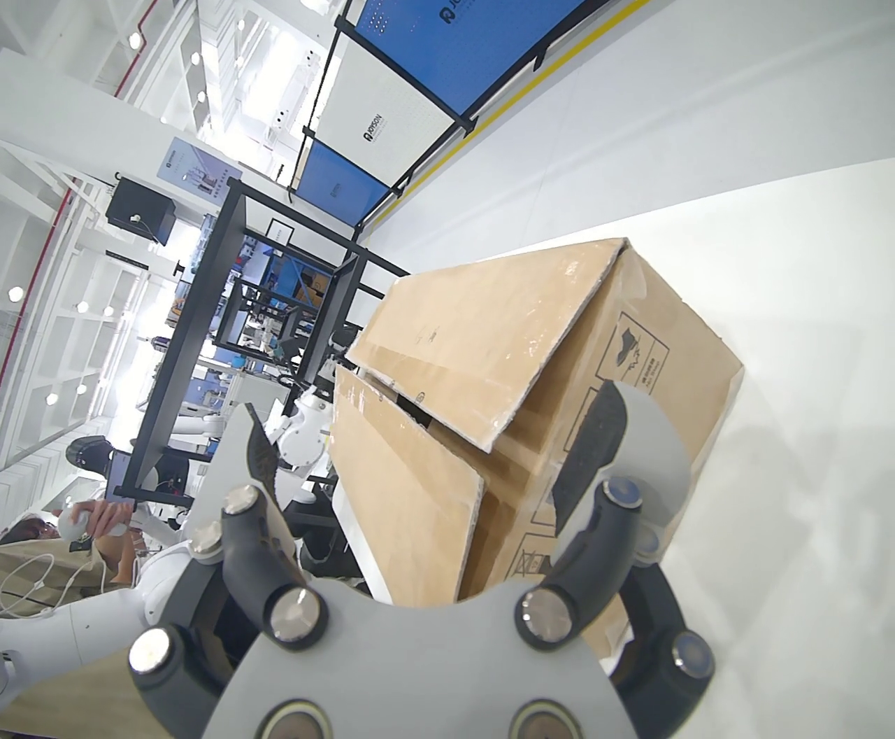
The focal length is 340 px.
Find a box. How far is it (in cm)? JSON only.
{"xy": [507, 347], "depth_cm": 17.5}
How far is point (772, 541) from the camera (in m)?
0.20
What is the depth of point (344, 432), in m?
0.36
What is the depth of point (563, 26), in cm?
182.7
